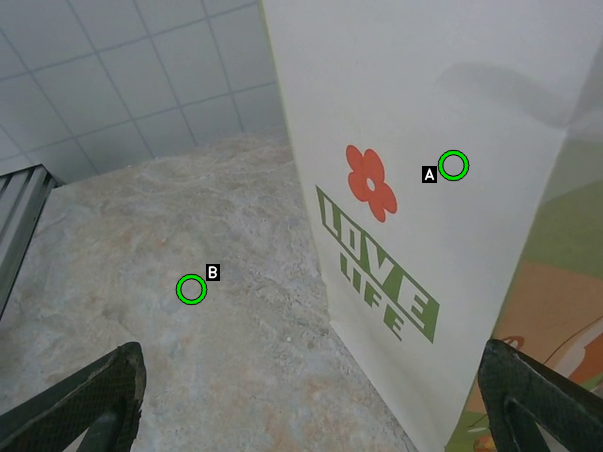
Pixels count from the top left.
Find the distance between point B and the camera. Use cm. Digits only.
30.7
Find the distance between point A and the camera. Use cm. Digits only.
8.0
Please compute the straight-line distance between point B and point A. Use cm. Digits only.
26.9
